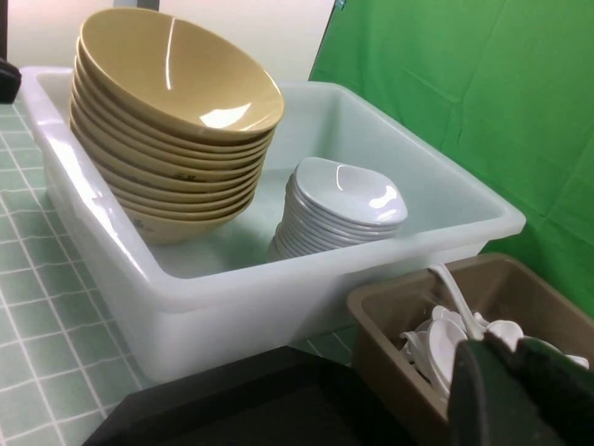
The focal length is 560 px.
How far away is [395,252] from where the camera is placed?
0.57 metres

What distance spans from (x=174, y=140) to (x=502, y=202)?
43.9 cm

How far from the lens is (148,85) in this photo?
2.094ft

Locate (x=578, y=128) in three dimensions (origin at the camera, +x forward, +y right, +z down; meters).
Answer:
(0.673, 0.335, -0.112)

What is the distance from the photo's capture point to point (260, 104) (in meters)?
0.66

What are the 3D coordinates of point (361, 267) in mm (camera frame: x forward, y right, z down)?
(540, 62, 43)

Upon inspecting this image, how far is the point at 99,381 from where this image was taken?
51.3cm

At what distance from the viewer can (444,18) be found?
0.80 metres

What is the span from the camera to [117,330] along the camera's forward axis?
0.57 meters

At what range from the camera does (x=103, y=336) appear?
0.56m

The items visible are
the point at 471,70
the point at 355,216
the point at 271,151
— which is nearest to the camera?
the point at 355,216

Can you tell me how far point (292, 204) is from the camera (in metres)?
0.61

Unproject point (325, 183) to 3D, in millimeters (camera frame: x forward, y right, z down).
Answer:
(641, 33, -45)

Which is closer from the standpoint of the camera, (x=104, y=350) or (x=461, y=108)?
(x=104, y=350)

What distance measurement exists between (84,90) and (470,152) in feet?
1.68

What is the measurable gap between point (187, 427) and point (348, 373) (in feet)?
0.60

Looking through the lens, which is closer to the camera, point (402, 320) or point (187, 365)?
point (187, 365)

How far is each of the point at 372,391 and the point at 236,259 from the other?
0.799 ft

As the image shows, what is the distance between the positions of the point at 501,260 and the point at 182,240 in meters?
0.41

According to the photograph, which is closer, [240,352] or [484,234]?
[240,352]

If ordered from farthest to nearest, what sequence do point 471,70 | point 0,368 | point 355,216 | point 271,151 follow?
point 271,151, point 471,70, point 355,216, point 0,368

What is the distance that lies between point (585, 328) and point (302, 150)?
0.52m

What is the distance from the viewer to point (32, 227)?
65.4 centimetres
